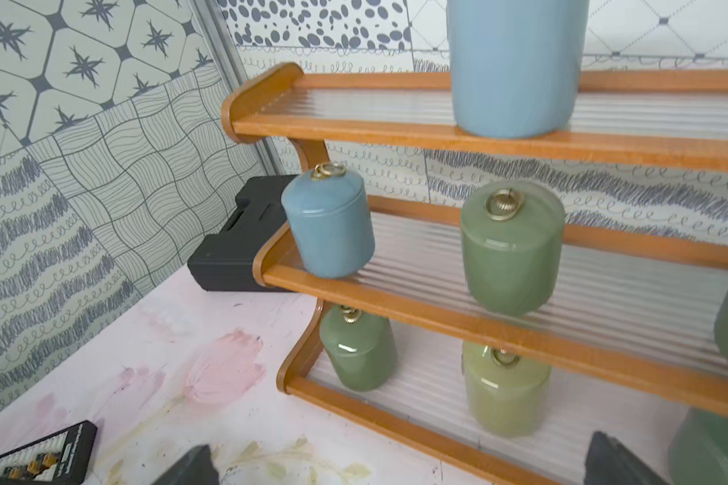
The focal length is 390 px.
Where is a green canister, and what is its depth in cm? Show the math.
Location: (513, 216)
Endpoints: (502, 312), (516, 181)
Span in the image = sqrt((516 - 502)**2 + (312 - 181)**2) = 132 px
Physical span ~ 9.6 cm
Depth = focal length * physical span / span in the image = 390 * 9.6 / 132 = 28.4 cm
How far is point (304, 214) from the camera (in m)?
0.33
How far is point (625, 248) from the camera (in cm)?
34.0
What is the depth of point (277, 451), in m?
0.42
